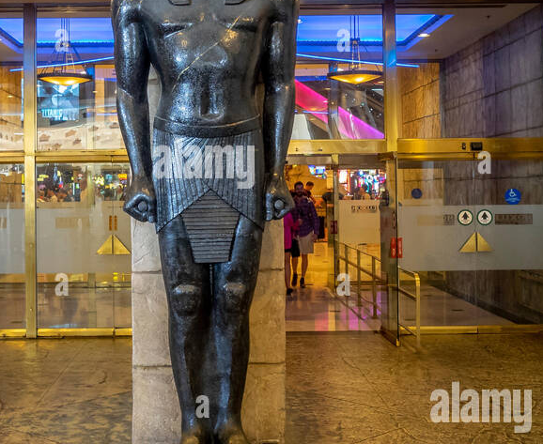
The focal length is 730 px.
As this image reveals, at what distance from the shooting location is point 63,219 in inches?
283

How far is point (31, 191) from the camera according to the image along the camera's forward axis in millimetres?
7166

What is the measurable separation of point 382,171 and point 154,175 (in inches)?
182

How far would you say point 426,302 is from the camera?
7.68 meters

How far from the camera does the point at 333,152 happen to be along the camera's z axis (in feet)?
24.4

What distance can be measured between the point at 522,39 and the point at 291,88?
5409 mm

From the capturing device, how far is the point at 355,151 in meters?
7.48

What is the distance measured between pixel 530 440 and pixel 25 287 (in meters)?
4.92

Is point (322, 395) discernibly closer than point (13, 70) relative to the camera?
Yes

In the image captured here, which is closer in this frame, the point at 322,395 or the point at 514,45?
the point at 322,395

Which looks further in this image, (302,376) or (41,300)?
(41,300)

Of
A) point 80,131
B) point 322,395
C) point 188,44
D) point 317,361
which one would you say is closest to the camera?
point 188,44

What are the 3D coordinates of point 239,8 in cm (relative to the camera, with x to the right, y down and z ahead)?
(-15, -97, 331)

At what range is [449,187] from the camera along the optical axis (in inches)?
299

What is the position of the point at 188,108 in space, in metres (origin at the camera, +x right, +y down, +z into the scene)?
(-0.38, -0.51, 3.26)

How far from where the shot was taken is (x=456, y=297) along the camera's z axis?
25.3ft

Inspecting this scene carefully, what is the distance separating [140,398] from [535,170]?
5423 millimetres

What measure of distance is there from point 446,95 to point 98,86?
373 cm

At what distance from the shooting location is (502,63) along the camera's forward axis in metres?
8.25

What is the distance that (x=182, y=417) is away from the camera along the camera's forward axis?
11.3ft

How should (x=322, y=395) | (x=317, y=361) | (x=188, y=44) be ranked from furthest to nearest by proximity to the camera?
(x=317, y=361) → (x=322, y=395) → (x=188, y=44)

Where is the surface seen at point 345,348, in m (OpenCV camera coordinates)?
(0.65, 1.14, 6.71)

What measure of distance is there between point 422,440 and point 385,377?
144 cm
